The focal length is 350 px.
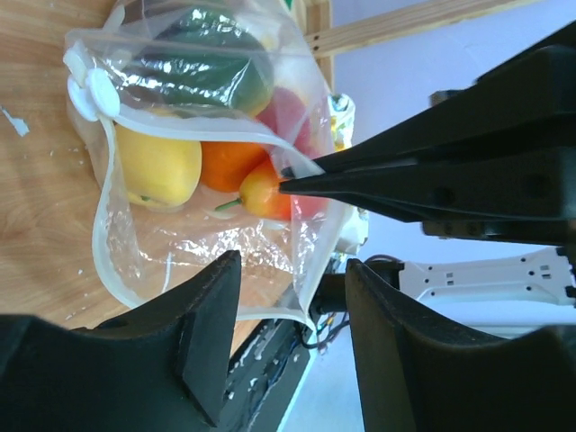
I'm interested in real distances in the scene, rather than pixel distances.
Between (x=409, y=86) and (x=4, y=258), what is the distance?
2.455ft

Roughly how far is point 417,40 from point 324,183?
0.689 meters

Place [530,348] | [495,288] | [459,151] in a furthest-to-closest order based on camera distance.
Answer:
[495,288], [459,151], [530,348]

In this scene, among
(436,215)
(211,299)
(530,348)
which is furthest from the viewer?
(436,215)

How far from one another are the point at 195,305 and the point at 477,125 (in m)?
0.109

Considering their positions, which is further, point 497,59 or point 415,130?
point 497,59

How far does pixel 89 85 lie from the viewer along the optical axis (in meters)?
0.127

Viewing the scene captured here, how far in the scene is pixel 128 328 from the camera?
0.070 metres

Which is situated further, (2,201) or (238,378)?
(238,378)

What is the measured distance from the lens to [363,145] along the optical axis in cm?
15.3

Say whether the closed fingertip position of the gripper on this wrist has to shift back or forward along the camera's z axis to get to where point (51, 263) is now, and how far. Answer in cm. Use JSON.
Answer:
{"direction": "forward", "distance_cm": 4.2}

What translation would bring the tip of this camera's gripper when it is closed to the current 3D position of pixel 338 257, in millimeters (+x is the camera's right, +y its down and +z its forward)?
(85, 53, 508)

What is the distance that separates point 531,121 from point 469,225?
0.200ft

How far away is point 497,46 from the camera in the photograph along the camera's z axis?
0.665 m

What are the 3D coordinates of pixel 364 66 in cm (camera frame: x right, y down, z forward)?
(15.2, -33.0, 75.4)

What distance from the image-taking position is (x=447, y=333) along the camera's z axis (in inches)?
2.82

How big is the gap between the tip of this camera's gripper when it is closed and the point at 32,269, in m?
0.140

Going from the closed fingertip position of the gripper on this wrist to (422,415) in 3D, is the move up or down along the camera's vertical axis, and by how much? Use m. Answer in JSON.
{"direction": "down", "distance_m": 0.018}

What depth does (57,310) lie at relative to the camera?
0.192 m

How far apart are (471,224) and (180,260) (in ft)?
0.718

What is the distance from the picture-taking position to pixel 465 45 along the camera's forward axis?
0.684m

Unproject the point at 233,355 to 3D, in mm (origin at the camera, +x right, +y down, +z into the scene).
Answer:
(-60, 136, 350)

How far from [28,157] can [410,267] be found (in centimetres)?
44.9

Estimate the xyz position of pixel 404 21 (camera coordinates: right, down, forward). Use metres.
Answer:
(0.185, -0.331, 0.581)

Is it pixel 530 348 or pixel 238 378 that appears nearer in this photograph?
pixel 530 348

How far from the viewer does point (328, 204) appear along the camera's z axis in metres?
0.237

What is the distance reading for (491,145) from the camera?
0.409 feet
